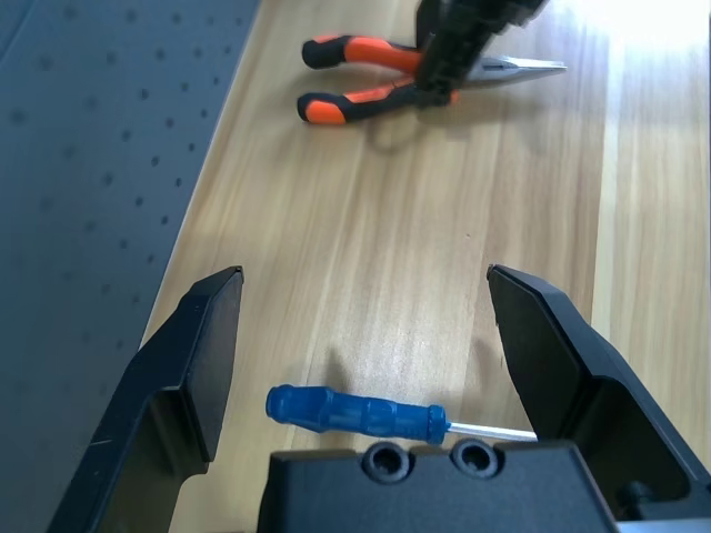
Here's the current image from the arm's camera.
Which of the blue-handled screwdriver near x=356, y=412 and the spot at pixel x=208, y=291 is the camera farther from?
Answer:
the blue-handled screwdriver near x=356, y=412
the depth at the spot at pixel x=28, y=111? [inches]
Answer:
6in
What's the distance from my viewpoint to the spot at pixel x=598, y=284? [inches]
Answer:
9in
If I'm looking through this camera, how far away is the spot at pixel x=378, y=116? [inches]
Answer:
11in
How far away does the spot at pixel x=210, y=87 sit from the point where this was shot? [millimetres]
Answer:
276mm
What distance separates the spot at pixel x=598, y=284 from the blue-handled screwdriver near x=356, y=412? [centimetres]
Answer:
14cm
